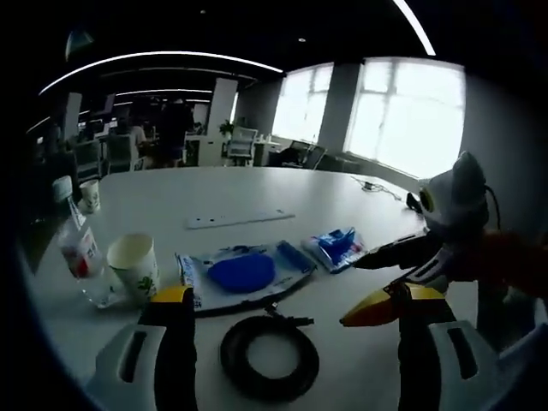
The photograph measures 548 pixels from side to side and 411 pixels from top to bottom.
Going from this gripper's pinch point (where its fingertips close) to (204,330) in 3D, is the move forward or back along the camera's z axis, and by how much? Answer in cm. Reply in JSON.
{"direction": "forward", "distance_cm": 4.2}

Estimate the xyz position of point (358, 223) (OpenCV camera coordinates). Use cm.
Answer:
(21.4, 4.0, 54.9)

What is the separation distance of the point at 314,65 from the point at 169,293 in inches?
165.85

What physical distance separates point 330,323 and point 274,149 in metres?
3.274

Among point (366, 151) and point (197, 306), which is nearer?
point (197, 306)

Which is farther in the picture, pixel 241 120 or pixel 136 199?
pixel 241 120

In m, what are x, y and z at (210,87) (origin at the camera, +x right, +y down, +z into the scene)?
(-2.653, -4.047, 4.462)

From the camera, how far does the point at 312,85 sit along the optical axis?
10.051 feet

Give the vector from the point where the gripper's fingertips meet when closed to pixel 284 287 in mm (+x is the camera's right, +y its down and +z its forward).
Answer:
(-7, 62, 127)

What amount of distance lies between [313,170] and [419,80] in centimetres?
214.0

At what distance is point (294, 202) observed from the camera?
61.1 centimetres

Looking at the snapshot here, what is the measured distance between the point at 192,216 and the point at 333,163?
230.7 cm

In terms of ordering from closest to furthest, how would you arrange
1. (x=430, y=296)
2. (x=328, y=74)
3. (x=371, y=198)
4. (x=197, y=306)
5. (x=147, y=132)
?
(x=430, y=296) → (x=197, y=306) → (x=371, y=198) → (x=147, y=132) → (x=328, y=74)

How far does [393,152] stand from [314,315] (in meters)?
2.430

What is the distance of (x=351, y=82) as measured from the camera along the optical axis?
2.308 metres

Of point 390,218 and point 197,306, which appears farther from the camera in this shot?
point 390,218

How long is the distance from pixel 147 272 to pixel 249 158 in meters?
3.256

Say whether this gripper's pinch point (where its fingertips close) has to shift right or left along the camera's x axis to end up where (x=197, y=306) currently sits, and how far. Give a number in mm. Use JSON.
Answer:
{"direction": "left", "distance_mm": 117}

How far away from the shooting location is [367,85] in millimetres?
2143

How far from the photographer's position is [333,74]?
8.449ft

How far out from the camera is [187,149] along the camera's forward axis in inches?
99.83

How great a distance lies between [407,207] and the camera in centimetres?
90.5

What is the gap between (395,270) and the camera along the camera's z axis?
34.9 centimetres

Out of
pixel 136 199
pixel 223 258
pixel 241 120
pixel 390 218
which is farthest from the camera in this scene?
pixel 241 120

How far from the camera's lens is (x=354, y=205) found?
0.714 m

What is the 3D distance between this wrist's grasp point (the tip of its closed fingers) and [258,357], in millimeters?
122

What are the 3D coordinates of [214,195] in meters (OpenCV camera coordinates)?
(-0.243, -0.050, 0.536)
